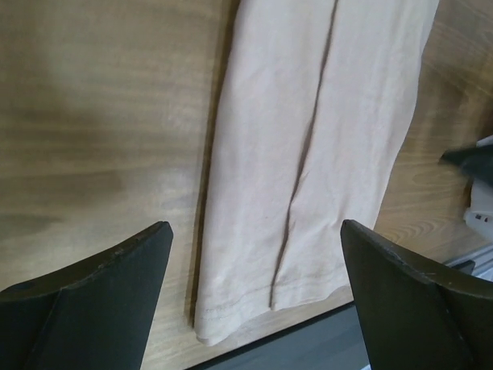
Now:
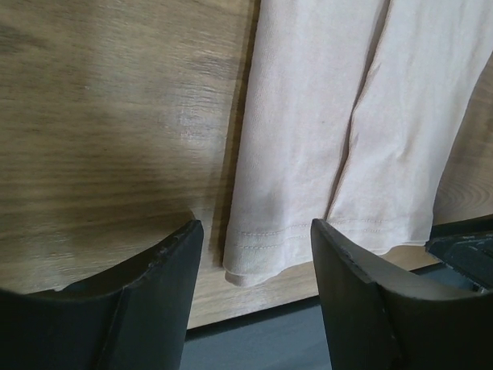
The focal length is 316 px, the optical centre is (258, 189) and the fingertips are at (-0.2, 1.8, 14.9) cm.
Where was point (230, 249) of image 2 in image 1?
[198, 321]
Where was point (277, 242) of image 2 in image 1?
[233, 311]
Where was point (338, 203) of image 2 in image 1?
[283, 270]
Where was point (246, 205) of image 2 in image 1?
[208, 291]
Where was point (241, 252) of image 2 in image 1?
[206, 323]
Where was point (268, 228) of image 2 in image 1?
[225, 303]
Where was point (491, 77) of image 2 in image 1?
[413, 145]
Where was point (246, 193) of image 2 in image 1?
[208, 283]
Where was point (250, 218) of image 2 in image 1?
[212, 300]
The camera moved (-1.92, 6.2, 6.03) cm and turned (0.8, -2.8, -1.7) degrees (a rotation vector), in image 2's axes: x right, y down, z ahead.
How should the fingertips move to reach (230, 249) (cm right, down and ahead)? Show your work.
Match in image 1: (198, 321)
Lens distortion: small
Without the rotation = (198, 321) rotated by (-0.8, 2.8, 1.7) degrees = (210, 323)
Shift in y = 323 - 249 = 74 px
Pixels from centre = 323 - 189 = 134 px
Depth = (focal length * move down - pixels from centre * move ahead) / shift = (316 * 6.2 - 134 * 6.03) / 74 = (1959.2 - 808.02) / 74 = 1151.18 / 74 = 15.6 cm
Right of the camera = (x - centre x) * depth / focal length = (230 - 258) * 15.6 / 316 = -1.4 cm
Down from the camera = (y - centre y) * depth / focal length = (249 - 189) * 15.6 / 316 = 3.0 cm
From the fingertips = (right, down, depth) - fingertips = (-1.4, 3.0, 15.6) - (-0.2, 1.8, 14.9) = (-1.2, 1.2, 0.7) cm
Between the fingers? maybe
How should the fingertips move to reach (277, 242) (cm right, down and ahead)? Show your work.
Match in image 1: (233, 311)
Lens distortion: small
Without the rotation = (233, 311) rotated by (-0.8, 2.8, 1.7) degrees = (245, 315)
Shift in y = 315 - 242 = 73 px
Pixels from centre = 315 - 189 = 126 px
Depth = (focal length * move down - pixels from centre * move ahead) / shift = (316 * 6.2 - 126 * 6.03) / 73 = (1959.2 - 759.78) / 73 = 1199.42 / 73 = 16.4 cm
Right of the camera = (x - centre x) * depth / focal length = (277 - 258) * 16.4 / 316 = 1.0 cm
Down from the camera = (y - centre y) * depth / focal length = (242 - 189) * 16.4 / 316 = 2.8 cm
From the fingertips = (right, down, depth) - fingertips = (1.0, 2.8, 16.4) - (-0.2, 1.8, 14.9) = (1.2, 1.0, 1.5) cm
Between the fingers? maybe
